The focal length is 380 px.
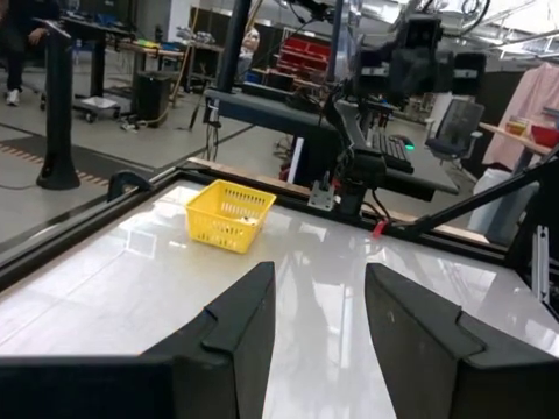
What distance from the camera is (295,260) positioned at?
58.9 centimetres

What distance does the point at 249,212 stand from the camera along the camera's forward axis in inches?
27.04

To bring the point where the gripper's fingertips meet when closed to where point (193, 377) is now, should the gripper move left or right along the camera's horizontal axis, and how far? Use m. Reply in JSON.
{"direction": "left", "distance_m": 0.022}

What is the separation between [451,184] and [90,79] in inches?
186.06

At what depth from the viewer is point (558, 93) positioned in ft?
10.410

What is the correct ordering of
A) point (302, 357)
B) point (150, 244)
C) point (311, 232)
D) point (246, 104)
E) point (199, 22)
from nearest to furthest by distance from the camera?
1. point (302, 357)
2. point (150, 244)
3. point (311, 232)
4. point (246, 104)
5. point (199, 22)

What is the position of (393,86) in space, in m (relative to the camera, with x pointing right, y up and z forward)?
(0.165, 0.179, 0.546)

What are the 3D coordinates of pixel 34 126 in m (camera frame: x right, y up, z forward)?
(-2.419, 0.820, 3.751)

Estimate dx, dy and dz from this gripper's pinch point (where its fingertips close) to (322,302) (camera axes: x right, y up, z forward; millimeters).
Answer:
(44, -103, 391)

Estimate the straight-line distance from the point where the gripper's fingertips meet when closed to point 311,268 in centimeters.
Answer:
47.4

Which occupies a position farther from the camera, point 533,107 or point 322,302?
point 533,107

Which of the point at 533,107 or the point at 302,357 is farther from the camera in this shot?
the point at 533,107

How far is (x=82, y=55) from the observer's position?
468.5cm

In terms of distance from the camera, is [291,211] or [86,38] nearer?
[291,211]

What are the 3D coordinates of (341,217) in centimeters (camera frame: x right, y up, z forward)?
(13.0, -1.6, 78.4)

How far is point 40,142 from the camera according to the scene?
3.370 metres

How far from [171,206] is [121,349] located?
348mm

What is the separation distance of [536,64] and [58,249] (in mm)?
4868

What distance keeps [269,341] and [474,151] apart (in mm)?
4706

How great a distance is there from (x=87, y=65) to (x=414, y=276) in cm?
521.9

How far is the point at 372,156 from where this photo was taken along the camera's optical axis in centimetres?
73.4

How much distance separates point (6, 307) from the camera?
14.79 inches

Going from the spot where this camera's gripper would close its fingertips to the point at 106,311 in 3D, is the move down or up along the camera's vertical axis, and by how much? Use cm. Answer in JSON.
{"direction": "down", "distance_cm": 8.8}

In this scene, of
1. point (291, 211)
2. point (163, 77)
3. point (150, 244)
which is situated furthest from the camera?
point (163, 77)

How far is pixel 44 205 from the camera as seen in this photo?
2.406 metres

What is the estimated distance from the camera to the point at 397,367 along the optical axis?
0.082 metres

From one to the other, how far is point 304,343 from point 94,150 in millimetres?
3536
